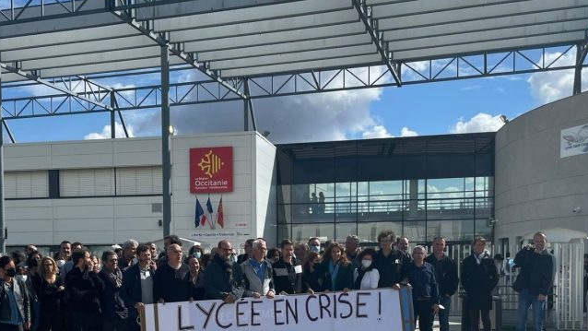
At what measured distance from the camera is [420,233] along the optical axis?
3129cm

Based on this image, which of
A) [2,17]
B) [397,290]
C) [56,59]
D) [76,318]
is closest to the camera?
[76,318]

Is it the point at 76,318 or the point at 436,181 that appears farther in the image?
the point at 436,181

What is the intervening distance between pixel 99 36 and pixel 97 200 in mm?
11410

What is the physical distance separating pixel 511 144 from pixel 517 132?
0.83 metres

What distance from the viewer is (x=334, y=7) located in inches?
730

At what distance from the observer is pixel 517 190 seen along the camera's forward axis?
86.7 feet

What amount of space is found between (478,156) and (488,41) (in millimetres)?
10048

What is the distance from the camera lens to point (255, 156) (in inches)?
1096

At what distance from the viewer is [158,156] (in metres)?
29.1

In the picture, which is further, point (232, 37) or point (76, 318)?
point (232, 37)

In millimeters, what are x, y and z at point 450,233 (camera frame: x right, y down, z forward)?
(6847, 3027, 31257)

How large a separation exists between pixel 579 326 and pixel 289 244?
276 inches

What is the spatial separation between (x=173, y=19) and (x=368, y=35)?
5856 millimetres

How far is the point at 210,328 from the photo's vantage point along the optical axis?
8.96m

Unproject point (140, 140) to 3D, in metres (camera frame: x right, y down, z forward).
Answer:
(-6.58, -1.08, 29.41)

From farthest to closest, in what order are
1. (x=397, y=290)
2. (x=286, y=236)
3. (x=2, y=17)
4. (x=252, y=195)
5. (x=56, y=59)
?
(x=286, y=236) → (x=252, y=195) → (x=56, y=59) → (x=2, y=17) → (x=397, y=290)

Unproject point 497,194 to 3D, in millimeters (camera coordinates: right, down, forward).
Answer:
(8520, 1230, 30165)

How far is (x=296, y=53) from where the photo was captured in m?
23.0

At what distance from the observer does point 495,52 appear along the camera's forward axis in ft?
76.1

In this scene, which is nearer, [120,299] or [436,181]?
[120,299]

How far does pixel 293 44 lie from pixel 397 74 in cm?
421

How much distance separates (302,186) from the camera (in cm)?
3279
